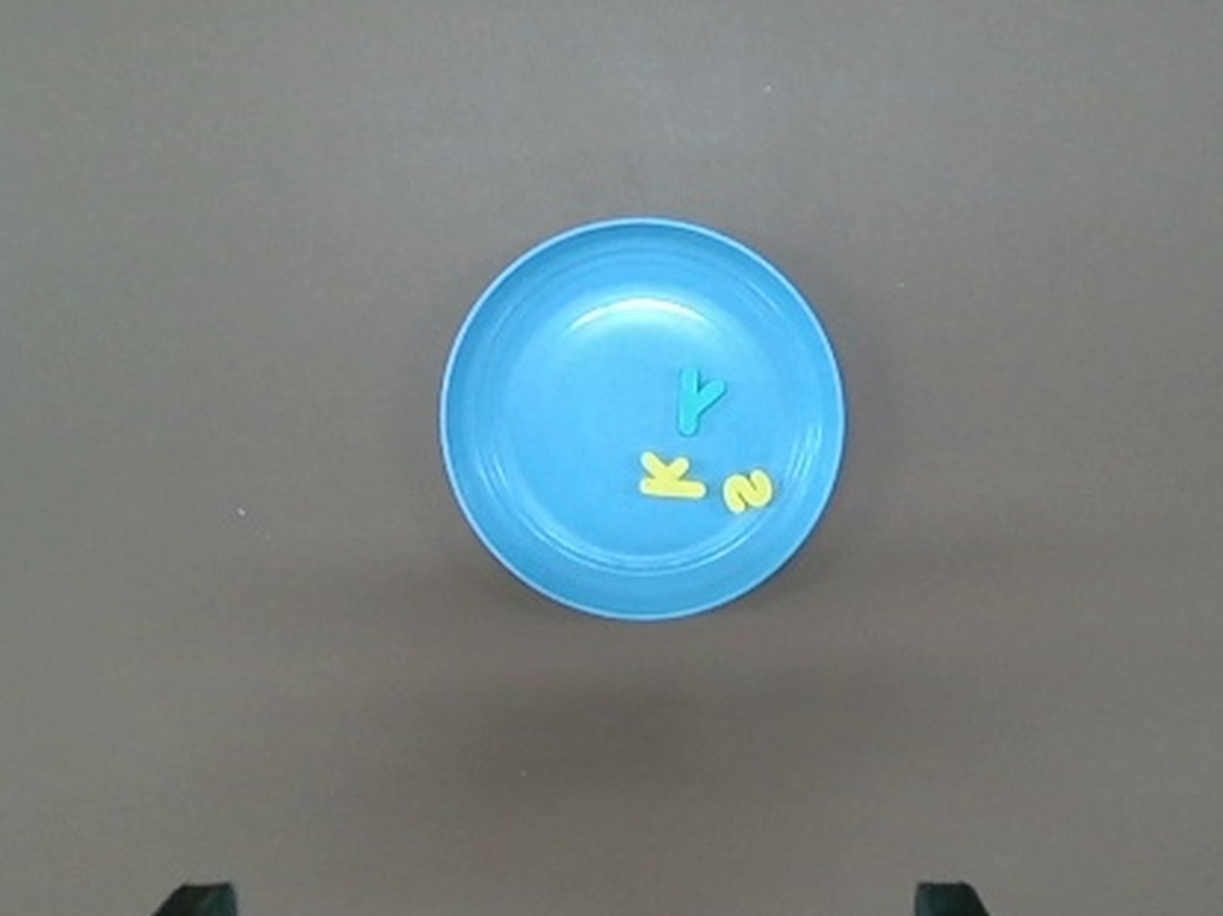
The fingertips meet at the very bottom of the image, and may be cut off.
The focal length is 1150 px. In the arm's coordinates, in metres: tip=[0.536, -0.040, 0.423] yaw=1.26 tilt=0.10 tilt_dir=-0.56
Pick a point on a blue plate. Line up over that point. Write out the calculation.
Blue plate: pixel (639, 397)
Going straight down, the gripper lands at: (653, 447)
Gap right in the picture ≈ -0.007 m
Gap up in the picture ≈ 0.025 m
Picture right, in the arm's axes = (cos(yaw), sin(yaw)) = (cos(1.26), sin(1.26)) = (0.306, 0.952)
Picture up, in the arm's axes = (-sin(yaw), cos(yaw)) = (-0.952, 0.306)
Move = gap right * picture right + gap up * picture up = -0.007 * (0.306, 0.952) + 0.025 * (-0.952, 0.306) = (-0.026, 0.001) m
Target = tip + move = (0.536, -0.040) + (-0.026, 0.001) = (0.510, -0.039) m
Length of the move = sqrt((-0.026)^2 + 0.001^2) = 0.026 m
Lined up before the move (within 0.02 m)? 0.026 >= 0.02, so no
